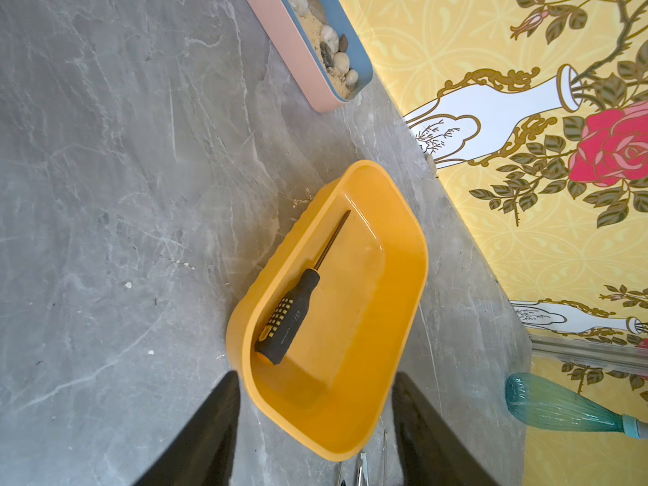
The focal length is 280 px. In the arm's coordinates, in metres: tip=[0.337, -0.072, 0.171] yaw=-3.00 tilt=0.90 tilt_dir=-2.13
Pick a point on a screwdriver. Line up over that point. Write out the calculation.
Screwdriver: at (281, 329)
Where the gripper would land: (182, 327)
Gap right in the picture ≈ 0.078 m
Gap up in the picture ≈ -0.007 m
Picture right, in the arm's axes = (cos(yaw), sin(yaw)) = (cos(-3.00), sin(-3.00)) = (-0.990, -0.141)
Picture up, in the arm's axes = (-sin(yaw), cos(yaw)) = (0.141, -0.990)
Move = gap right · picture right + gap up · picture up = 0.078 · (-0.990, -0.141) + (-0.007) · (0.141, -0.990) = (-0.078, -0.004) m
Goal = tip + move = (0.337, -0.072) + (-0.078, -0.004) = (0.259, -0.076) m
Distance to move = √((-0.078)² + (-0.004)²) = 0.078 m
Lined up before the move (within 0.02 m)? 0.078 ≥ 0.02, so no
